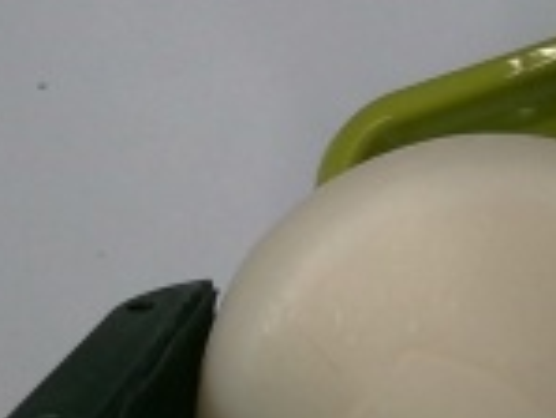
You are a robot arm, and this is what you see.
- Is it the case that the spot at pixel (505,311) lies farther from the camera than the spot at pixel (132,207)? (Y/N)
- N.
- Can you tell me whether the spot at pixel (281,345) or the spot at pixel (319,39) is closer to the camera?
- The spot at pixel (281,345).
- Can you tell me which is farther away, the spot at pixel (166,192) or the spot at pixel (348,244)?
- The spot at pixel (166,192).
- I need to know if the spot at pixel (259,289) is closer than 54 millimetres to the camera. (Y/N)
- N.
